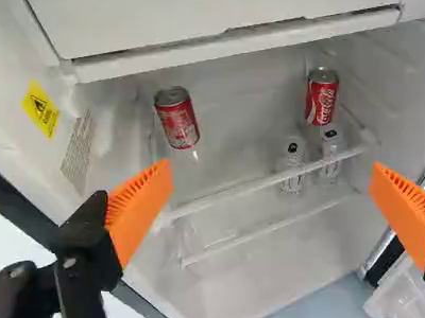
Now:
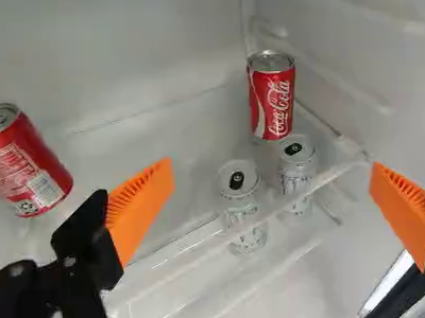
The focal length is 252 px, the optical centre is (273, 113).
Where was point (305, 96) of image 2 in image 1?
[343, 100]
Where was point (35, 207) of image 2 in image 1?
[185, 143]
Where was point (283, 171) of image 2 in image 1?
[322, 147]
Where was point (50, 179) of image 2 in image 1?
[194, 130]
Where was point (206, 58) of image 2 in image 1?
[277, 64]
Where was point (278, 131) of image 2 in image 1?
[323, 120]
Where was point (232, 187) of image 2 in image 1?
[289, 151]
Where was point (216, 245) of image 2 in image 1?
[281, 177]
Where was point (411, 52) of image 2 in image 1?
[410, 82]
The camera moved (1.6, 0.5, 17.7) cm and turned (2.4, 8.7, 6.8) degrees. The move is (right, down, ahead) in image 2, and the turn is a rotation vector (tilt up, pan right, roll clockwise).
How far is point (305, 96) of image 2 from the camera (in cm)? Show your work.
Match in image 1: (343, 100)
Lens distortion: small
Corrected for the turn = (343, 100) rotated by (-2.4, -8.7, -6.8) degrees = (302, 105)
Parallax in y = 105 - 96 = 9 px, too small to triangulate
Depth ≈ 37.8 cm
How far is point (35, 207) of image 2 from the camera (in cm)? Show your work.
Match in image 1: (185, 143)
Lens distortion: too large to triangulate
Depth ≈ 23.5 cm
